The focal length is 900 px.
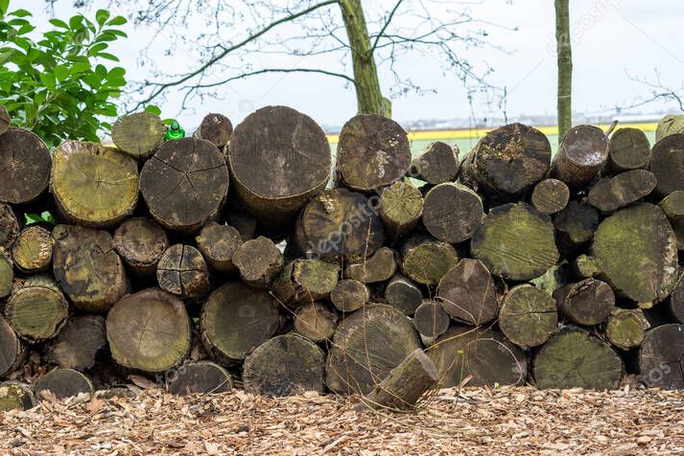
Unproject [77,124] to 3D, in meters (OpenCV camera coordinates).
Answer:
(-1.76, -0.69, 5.96)

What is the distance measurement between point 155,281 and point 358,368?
1259mm

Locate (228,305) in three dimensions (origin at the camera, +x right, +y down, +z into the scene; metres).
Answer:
(-0.64, 0.43, 5.03)

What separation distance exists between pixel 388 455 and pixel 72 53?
3510 mm

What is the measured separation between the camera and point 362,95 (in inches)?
310

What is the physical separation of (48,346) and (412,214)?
7.11ft

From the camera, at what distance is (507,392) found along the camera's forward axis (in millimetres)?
5073

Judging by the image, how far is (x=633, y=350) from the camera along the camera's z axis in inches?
212

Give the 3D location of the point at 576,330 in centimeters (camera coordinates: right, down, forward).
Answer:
(136, 59, 524)

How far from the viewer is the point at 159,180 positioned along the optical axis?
484cm

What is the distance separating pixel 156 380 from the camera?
197 inches

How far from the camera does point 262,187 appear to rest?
15.8 ft

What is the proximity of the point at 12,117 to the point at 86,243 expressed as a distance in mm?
1483

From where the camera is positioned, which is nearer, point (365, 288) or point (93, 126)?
point (365, 288)

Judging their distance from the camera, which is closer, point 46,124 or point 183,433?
point 183,433

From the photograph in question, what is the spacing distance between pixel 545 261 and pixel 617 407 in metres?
0.91

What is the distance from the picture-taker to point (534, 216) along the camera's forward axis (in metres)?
5.24

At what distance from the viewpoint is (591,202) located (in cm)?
527

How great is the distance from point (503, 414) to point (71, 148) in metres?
2.72

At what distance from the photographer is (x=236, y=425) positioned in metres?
4.51

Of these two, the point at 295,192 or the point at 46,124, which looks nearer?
the point at 295,192
